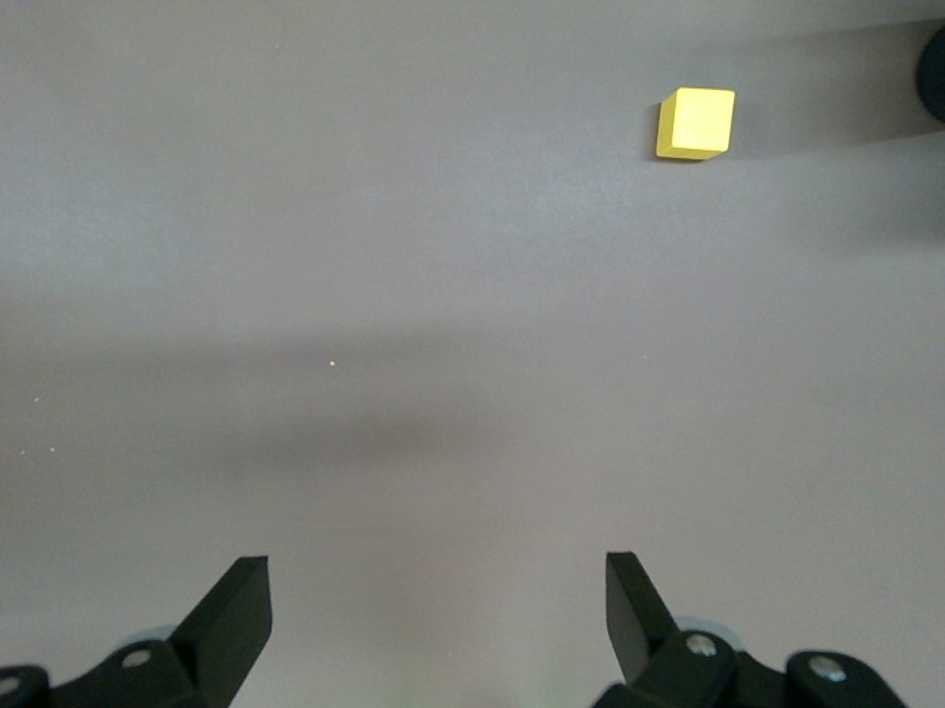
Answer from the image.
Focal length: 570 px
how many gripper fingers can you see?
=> two
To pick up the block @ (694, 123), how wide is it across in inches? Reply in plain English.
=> The real width of the block @ (694, 123) is roughly 2.5 inches.
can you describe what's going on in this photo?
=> a small yellow block sits on a plain grey surface, towards the upper right. two black gripper fingers reach in from the bottom, and part of a dark rounded object shows at the right edge. the gripper isn't holding anything.
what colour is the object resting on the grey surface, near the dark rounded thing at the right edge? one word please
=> yellow
